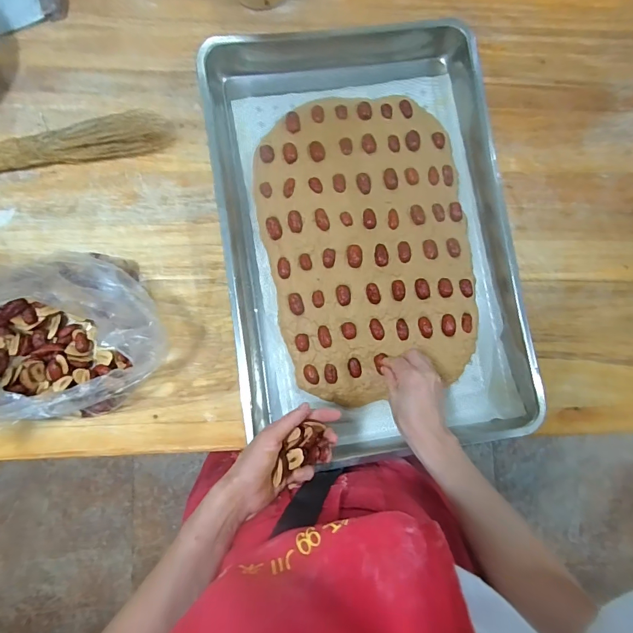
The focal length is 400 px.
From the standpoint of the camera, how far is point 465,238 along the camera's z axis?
22.52 inches

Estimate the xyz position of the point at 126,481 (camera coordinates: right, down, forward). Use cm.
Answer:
(-64.2, 56.2, 136.0)

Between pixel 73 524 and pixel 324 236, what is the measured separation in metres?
1.41

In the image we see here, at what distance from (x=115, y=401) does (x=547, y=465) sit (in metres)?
1.47

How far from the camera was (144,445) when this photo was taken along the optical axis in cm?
54.8

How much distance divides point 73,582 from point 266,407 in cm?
132.0

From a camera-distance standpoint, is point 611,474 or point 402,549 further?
point 611,474

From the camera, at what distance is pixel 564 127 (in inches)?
24.86

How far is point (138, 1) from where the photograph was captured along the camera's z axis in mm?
621

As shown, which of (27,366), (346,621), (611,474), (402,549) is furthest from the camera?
(611,474)

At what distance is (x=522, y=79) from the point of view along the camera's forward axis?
629 mm

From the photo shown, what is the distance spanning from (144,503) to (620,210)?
151.9 cm

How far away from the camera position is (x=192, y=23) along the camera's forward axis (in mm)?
624

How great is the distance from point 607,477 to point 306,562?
1.52m

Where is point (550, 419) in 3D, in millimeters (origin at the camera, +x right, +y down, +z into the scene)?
(356, 157, 583)

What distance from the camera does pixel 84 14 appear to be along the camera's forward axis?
0.62 m

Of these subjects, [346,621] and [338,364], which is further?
[338,364]

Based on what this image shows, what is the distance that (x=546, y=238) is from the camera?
2.001 feet

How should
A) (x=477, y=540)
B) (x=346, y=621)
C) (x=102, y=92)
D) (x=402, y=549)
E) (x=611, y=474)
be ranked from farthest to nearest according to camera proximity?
(x=611, y=474)
(x=102, y=92)
(x=477, y=540)
(x=402, y=549)
(x=346, y=621)

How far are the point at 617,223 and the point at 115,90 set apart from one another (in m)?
0.79

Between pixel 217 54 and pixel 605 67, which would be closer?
pixel 217 54

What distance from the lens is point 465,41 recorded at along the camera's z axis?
0.56m

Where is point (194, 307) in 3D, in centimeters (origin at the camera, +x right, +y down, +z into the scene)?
(-17.3, -1.2, 57.2)
